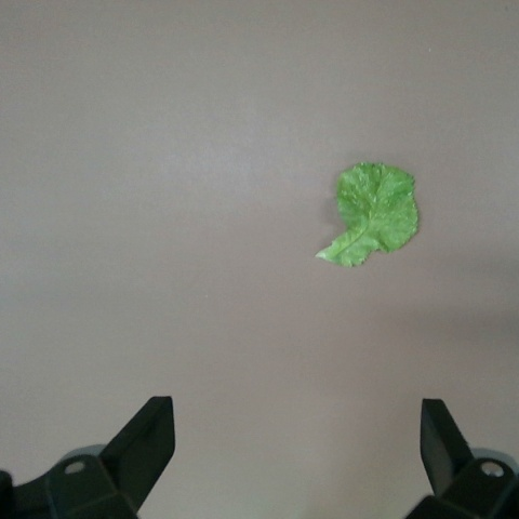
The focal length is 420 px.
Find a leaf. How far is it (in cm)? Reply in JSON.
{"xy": [376, 204], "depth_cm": 58.7}
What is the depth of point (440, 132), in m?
0.572
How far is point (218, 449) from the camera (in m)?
0.681
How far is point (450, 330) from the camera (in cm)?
60.9
